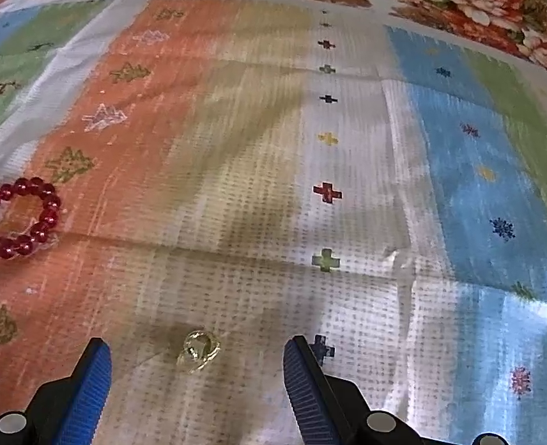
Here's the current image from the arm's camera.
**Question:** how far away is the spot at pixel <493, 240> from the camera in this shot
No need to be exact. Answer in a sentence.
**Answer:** The camera sees the spot at pixel <493, 240> at a depth of 258 mm.

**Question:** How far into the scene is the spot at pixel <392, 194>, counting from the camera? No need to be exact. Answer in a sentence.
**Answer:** The spot at pixel <392, 194> sits 275 mm from the camera.

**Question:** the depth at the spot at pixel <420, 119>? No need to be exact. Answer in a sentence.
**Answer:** From where the picture was taken, the spot at pixel <420, 119> is about 339 mm away.

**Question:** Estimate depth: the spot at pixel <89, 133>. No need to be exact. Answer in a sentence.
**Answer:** The distance from the camera to the spot at pixel <89, 133> is 293 mm.

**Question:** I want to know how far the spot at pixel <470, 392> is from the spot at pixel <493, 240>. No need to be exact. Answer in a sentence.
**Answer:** The direct distance between the spot at pixel <470, 392> and the spot at pixel <493, 240> works out to 117 mm.

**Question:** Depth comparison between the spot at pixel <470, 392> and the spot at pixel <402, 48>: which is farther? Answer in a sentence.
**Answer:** Seen from the camera, of the spot at pixel <470, 392> and the spot at pixel <402, 48> the further one is the spot at pixel <402, 48>.

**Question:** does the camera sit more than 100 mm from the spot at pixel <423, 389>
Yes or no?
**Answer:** Yes

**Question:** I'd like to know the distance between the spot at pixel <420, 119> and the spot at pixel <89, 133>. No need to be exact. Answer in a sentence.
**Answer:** Measured point to point, the spot at pixel <420, 119> and the spot at pixel <89, 133> are 291 mm apart.

